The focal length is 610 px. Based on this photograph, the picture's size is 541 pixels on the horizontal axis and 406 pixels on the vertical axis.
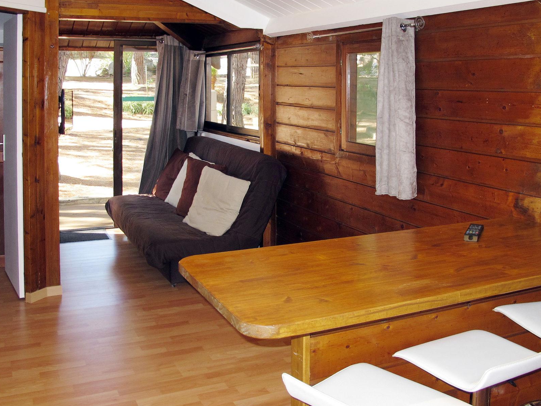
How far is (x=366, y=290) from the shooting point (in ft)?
6.45

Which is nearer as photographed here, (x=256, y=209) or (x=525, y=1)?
(x=525, y=1)

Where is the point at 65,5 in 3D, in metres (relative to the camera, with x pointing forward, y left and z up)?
(4.24, 1.42, 1.37)

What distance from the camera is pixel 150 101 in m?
7.08

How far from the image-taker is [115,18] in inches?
176

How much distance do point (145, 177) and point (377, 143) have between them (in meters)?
3.77

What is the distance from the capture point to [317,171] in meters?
4.51

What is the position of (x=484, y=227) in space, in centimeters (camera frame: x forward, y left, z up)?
(274, -95, -11)

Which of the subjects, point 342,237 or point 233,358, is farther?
point 342,237

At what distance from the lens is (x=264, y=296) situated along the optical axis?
190 centimetres

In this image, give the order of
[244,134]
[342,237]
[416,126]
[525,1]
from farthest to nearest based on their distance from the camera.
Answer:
[244,134] > [342,237] > [416,126] > [525,1]

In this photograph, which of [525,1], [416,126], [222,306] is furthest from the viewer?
[416,126]

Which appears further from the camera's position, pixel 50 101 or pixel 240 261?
pixel 50 101

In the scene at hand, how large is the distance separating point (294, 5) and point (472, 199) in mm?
2001

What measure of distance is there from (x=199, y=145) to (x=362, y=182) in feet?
8.18

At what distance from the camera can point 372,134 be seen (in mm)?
3877

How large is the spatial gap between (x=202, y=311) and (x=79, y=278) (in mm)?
1234

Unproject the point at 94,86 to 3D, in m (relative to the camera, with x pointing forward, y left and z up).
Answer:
(7.31, 2.11, 1.39)

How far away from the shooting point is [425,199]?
11.2ft

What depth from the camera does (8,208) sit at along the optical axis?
4479mm

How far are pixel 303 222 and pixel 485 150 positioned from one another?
201cm

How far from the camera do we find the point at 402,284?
203 centimetres

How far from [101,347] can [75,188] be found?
4409 millimetres
